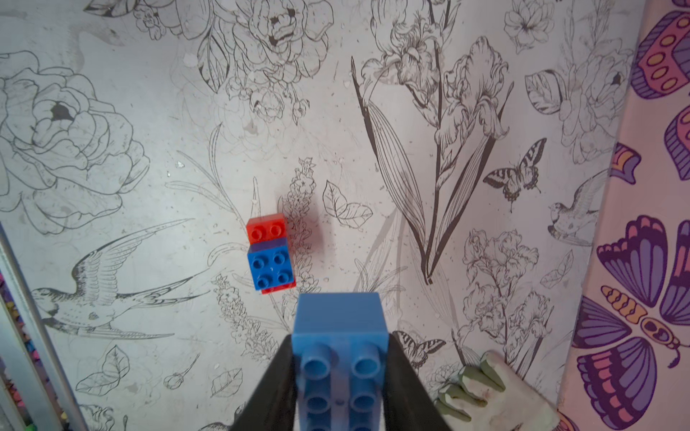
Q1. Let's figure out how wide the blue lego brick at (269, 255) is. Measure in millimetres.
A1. About 31 mm.

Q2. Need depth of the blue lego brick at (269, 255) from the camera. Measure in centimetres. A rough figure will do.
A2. 19 cm.

